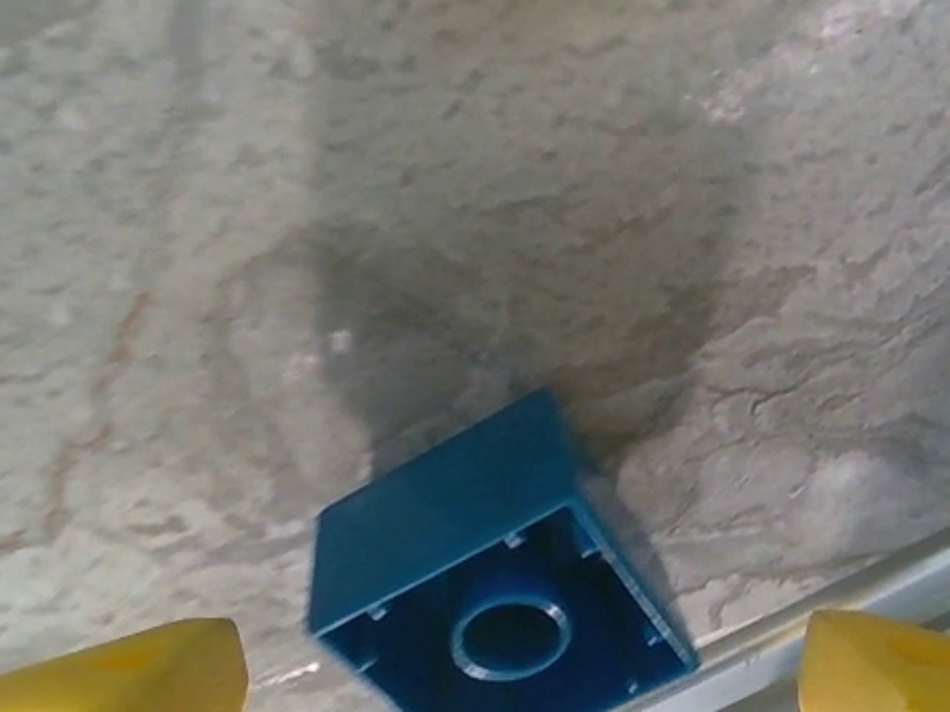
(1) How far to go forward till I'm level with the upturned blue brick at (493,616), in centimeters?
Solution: 0.6 centimeters
